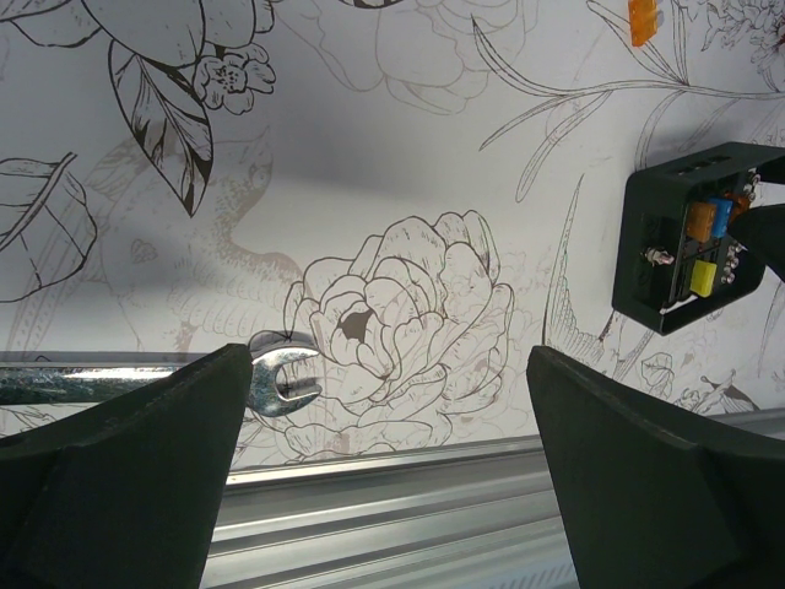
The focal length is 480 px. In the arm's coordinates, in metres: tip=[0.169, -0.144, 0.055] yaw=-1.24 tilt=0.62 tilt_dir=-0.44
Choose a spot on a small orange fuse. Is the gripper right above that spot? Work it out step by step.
Small orange fuse: at (644, 17)
Spot straight below the gripper: (318, 290)
Error right in the picture ≈ 0.154 m
Error up in the picture ≈ 0.100 m
Picture right, in the arm's axes = (cos(yaw), sin(yaw)) = (cos(-1.24), sin(-1.24)) = (0.325, -0.946)
Picture up, in the arm's axes = (-sin(yaw), cos(yaw)) = (0.946, 0.325)
Move = error right · picture right + error up · picture up = 0.154 · (0.325, -0.946) + 0.100 · (0.946, 0.325) = (0.145, -0.113) m
Goal = tip + move = (0.169, -0.144) + (0.145, -0.113) = (0.314, -0.257) m
Distance to move = √(0.145² + (-0.113)²) = 0.184 m
Lined up (within 0.02 m)? 0.184 ≥ 0.02, so no
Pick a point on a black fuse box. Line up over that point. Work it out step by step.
Black fuse box: at (682, 269)
Spot straight below the gripper: (318, 290)
Error right in the picture ≈ 0.189 m
Error up in the picture ≈ -0.015 m (measured parallel to the ground, though from here the point appears above the landing spot)
Picture right, in the arm's axes = (cos(yaw), sin(yaw)) = (cos(-1.24), sin(-1.24)) = (0.325, -0.946)
Picture up, in the arm's axes = (-sin(yaw), cos(yaw)) = (0.946, 0.325)
Move = error right · picture right + error up · picture up = 0.189 · (0.325, -0.946) + (-0.015) · (0.946, 0.325) = (0.047, -0.184) m
Goal = tip + move = (0.169, -0.144) + (0.047, -0.184) = (0.216, -0.328) m
Distance to move = √(0.047² + (-0.184)²) = 0.190 m
Lined up already (within 0.02 m)? 0.190 ≥ 0.02, so no
